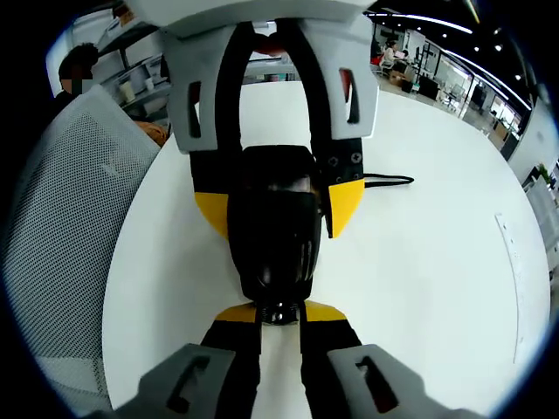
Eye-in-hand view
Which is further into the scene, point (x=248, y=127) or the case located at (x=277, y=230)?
point (x=248, y=127)

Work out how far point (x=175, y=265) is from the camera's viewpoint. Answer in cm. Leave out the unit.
13.9

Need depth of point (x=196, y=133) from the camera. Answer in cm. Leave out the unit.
7.6

